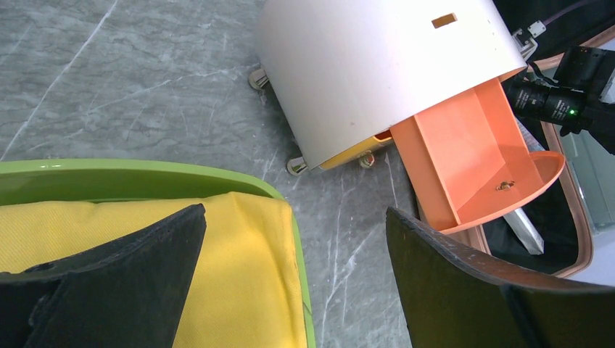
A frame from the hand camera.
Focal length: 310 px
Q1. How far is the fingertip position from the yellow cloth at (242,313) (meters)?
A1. approx. 0.150 m

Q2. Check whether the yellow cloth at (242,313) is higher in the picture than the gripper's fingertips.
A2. no

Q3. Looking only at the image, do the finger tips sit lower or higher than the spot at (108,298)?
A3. higher

